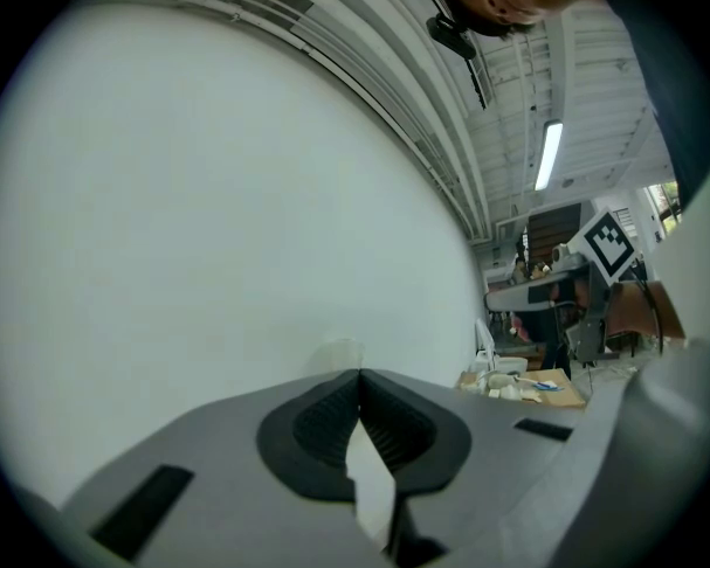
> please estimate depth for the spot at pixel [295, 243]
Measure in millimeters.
It's 370 millimeters away.
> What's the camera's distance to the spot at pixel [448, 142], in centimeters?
105.2 centimeters.
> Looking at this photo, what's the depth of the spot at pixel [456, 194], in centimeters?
About 185.6 centimeters.
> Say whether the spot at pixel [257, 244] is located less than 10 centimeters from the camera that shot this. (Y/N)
N
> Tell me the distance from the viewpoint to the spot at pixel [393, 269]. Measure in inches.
Roughly 26.1 inches.
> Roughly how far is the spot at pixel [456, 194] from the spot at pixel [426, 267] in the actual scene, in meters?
Estimated: 1.594 meters.
